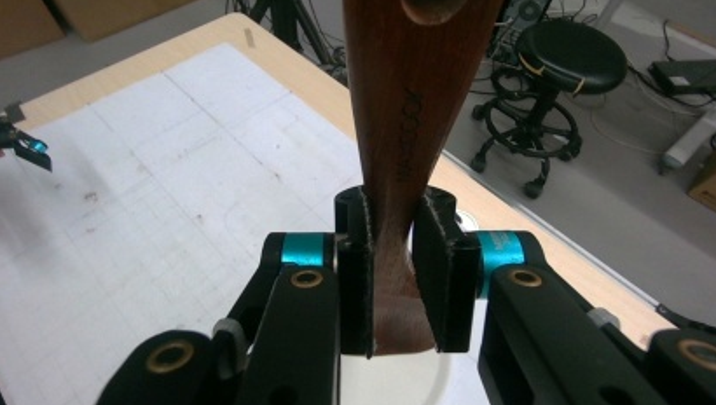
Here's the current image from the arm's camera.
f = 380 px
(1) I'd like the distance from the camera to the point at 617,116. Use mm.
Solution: ~1585 millimeters
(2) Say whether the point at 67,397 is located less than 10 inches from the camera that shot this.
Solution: nope
